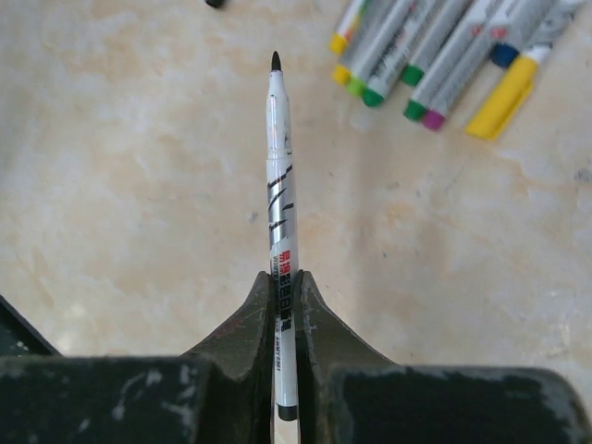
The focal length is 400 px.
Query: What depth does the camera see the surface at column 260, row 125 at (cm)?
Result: 24.1 cm.
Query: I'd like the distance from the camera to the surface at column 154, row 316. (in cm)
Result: 26.5 cm.
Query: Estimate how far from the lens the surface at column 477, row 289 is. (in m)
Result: 0.194 m.
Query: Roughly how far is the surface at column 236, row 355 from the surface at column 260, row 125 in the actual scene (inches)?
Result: 7.3 in.
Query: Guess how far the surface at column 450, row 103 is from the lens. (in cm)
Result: 19.3 cm.
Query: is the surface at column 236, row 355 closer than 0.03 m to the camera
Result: No.
